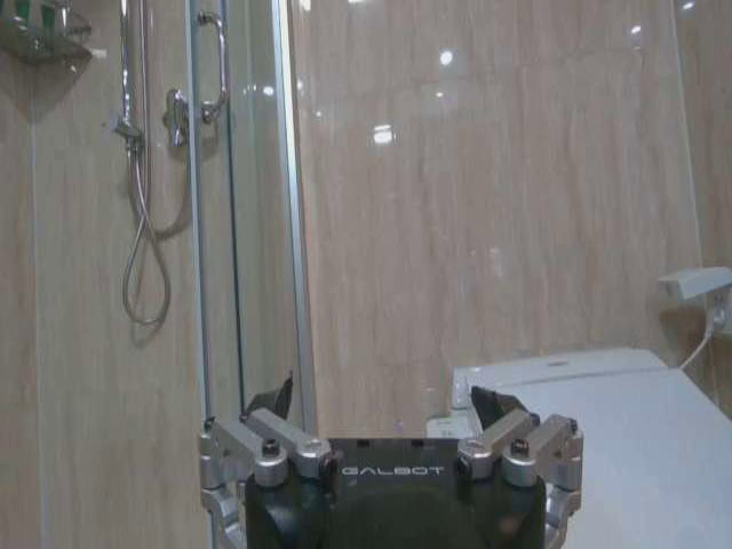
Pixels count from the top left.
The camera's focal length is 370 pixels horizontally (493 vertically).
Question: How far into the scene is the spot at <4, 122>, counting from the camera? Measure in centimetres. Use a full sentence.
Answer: The range from the camera to the spot at <4, 122> is 104 cm.

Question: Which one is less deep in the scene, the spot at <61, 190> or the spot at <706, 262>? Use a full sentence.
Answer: Of the spot at <706, 262> and the spot at <61, 190>, the one nearer the lens is the spot at <706, 262>.

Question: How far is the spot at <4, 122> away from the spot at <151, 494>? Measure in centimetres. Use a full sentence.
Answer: The spot at <4, 122> and the spot at <151, 494> are 89 cm apart.

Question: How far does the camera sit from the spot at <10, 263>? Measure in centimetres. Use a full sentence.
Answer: In this image, the depth of the spot at <10, 263> is roughly 102 cm.

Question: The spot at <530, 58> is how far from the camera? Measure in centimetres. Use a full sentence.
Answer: The camera sees the spot at <530, 58> at a depth of 102 cm.

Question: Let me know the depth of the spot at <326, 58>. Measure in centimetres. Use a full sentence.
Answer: The distance between the camera and the spot at <326, 58> comes out to 107 cm.

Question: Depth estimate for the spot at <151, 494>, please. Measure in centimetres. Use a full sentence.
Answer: The scene depth at the spot at <151, 494> is 99 cm.

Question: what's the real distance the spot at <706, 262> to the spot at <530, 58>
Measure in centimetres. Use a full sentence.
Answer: The distance of the spot at <706, 262> from the spot at <530, 58> is about 58 cm.

